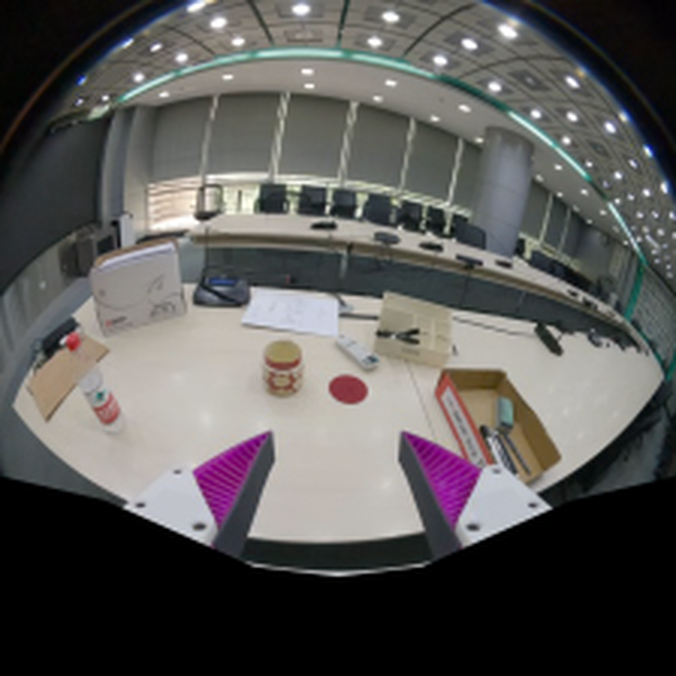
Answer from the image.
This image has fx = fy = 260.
How far from the camera would you say the surface at (164,161) is, in centimeters? Spell it out. -> Three hundred thirty-two centimetres.
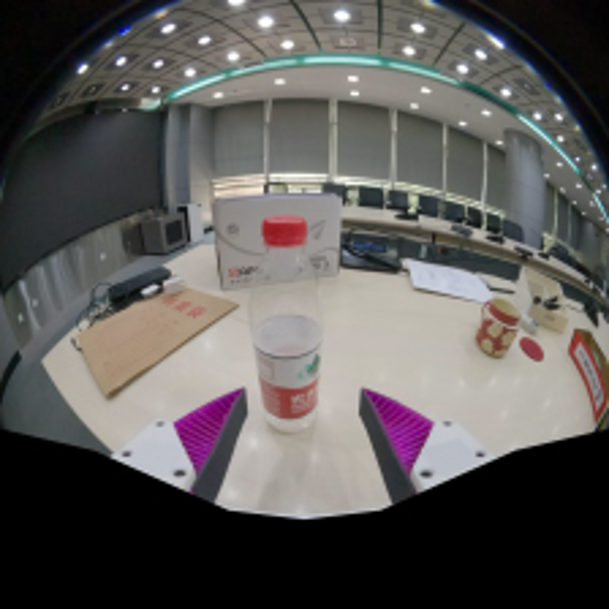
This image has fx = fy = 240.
How far from the camera would you say the patterned mug at (501,327) is, in centimeters? Spell it out. -> Thirty-two centimetres.
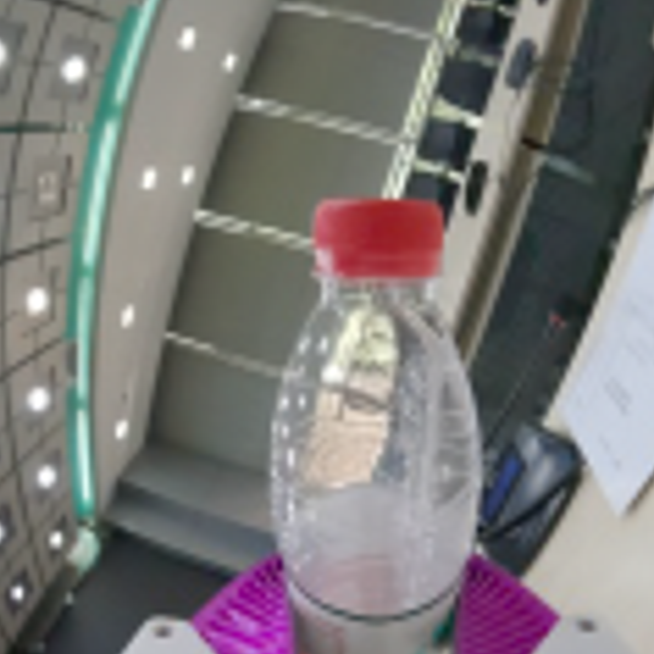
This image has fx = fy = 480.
How far from the camera would you say the curved green strip at (130,80) is, in centimeters? Spell it out. -> Two hundred seventy-nine centimetres.
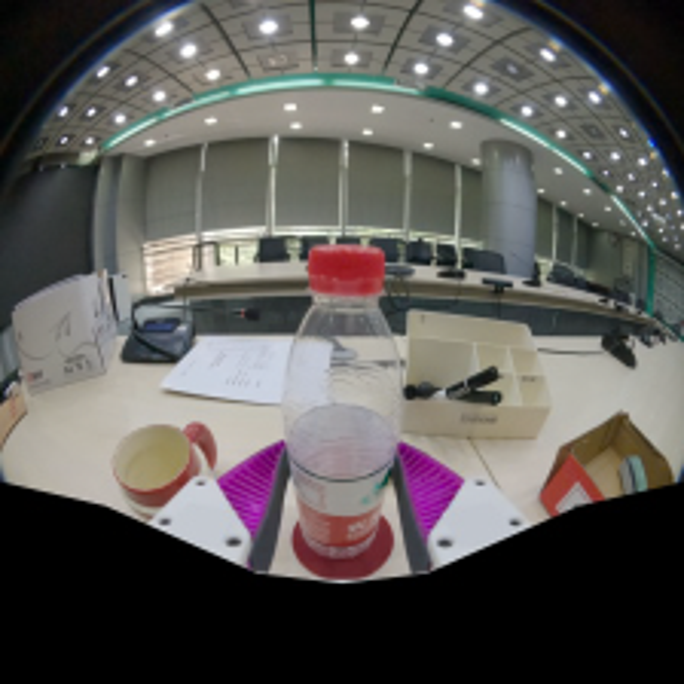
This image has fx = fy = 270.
How far from the camera would you say the surface at (352,120) is, in centimeters? Spell it out. -> Three hundred ten centimetres.
